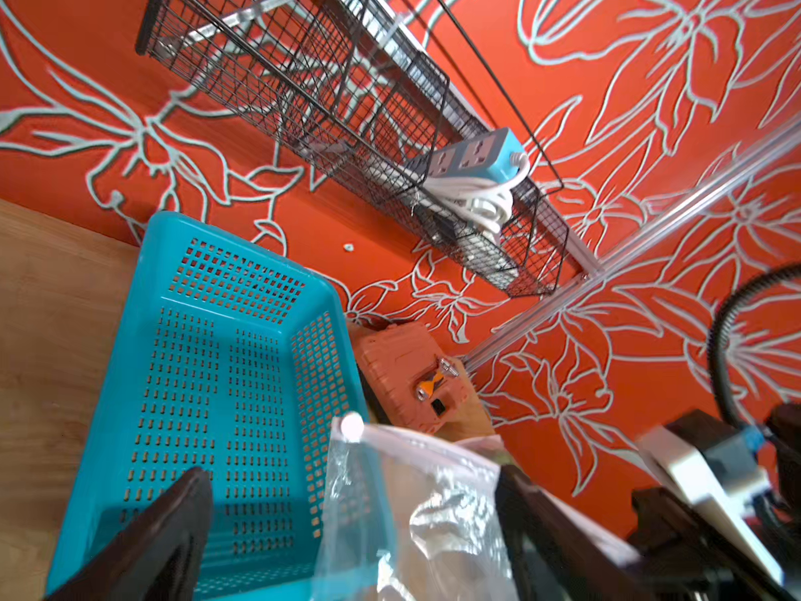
remaining gripper advance to the blue-and-white power strip at pixel (474,156): 30 cm
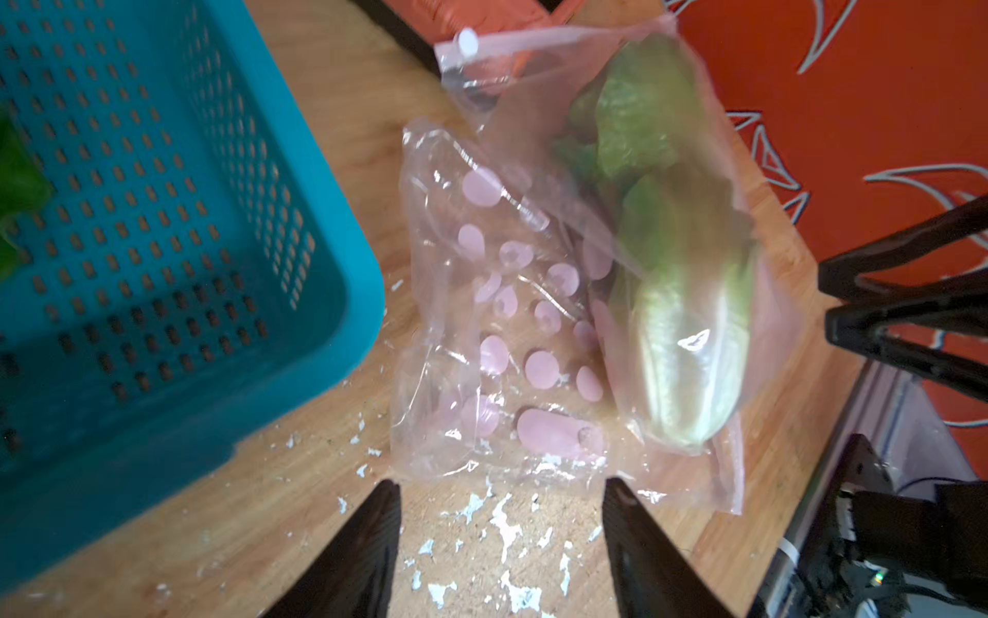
remaining gripper advance to the zipper bag at pixel (480,322): 16 cm
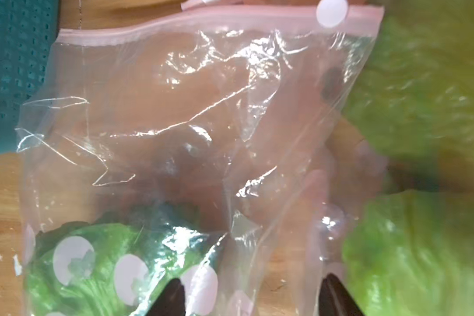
remaining gripper advance to the pink zip strip at pixel (206,23): 15 cm
